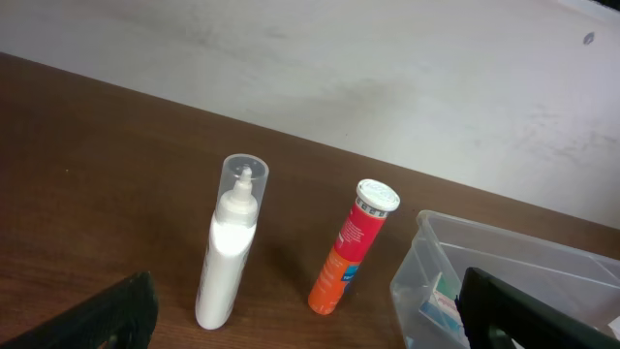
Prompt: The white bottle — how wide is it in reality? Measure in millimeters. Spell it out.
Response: Twenty-six millimetres

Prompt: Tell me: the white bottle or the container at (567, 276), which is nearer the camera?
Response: The white bottle

